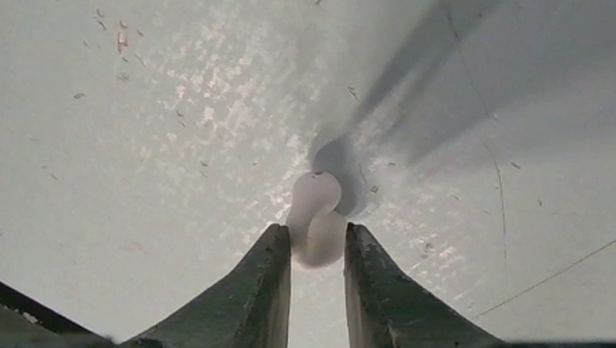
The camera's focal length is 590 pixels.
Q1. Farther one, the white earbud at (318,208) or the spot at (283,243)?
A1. The white earbud at (318,208)

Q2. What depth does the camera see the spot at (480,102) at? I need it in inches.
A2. 5 inches

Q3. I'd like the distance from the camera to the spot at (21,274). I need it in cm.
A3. 27 centimetres

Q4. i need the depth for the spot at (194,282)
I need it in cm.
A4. 22 centimetres

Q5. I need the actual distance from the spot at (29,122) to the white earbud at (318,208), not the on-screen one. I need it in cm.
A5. 9 centimetres

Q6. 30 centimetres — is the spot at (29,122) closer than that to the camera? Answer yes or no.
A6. Yes

